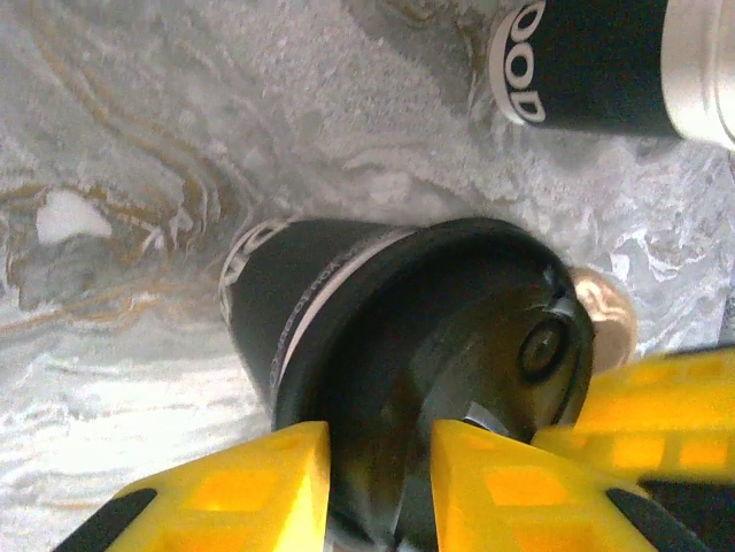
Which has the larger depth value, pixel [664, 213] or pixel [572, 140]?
Pixel [664, 213] is further.
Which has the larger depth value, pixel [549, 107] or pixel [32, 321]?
Pixel [549, 107] is further.
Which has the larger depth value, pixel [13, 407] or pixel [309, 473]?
Pixel [13, 407] is further.
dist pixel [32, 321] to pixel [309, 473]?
approx 137 millimeters
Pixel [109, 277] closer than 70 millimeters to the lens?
No
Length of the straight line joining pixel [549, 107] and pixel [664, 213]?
I get 229 millimeters.
